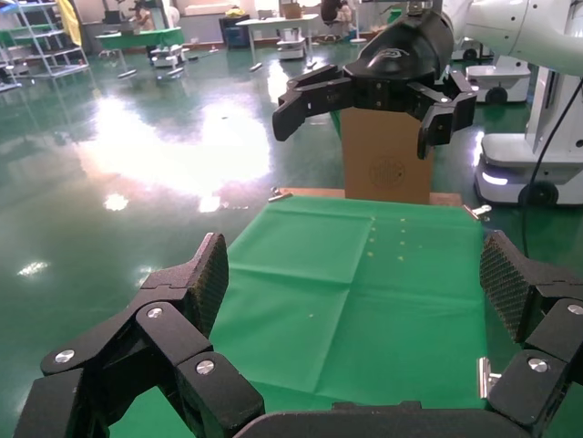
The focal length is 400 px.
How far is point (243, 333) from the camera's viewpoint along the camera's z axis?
2.436 feet

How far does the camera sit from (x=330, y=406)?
1.981 feet

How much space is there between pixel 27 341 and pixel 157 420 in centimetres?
139.9

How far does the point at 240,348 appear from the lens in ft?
2.340

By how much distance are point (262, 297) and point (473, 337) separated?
412mm

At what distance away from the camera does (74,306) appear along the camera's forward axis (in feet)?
6.082

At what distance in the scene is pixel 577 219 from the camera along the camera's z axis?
183.0 cm

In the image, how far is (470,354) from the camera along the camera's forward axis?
652 mm

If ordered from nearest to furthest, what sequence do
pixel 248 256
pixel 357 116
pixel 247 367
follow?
pixel 247 367
pixel 248 256
pixel 357 116

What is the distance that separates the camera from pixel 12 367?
159.2 centimetres

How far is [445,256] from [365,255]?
183 mm

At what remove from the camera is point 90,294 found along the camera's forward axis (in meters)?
1.917

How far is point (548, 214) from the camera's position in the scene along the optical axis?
1874mm

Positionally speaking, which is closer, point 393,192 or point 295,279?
point 295,279

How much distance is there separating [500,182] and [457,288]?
1359mm

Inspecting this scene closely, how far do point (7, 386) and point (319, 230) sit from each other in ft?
4.386

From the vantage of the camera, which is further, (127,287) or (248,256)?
(127,287)

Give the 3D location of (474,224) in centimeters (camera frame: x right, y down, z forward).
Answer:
(46.3, 1.5, 96.5)

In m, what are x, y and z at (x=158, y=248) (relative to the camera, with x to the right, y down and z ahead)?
(-0.707, 0.159, 2.190)

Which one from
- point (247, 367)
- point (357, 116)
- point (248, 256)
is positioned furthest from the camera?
point (357, 116)

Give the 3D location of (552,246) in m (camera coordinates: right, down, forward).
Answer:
(1.169, 0.124, 1.666)

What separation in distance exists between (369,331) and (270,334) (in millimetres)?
183
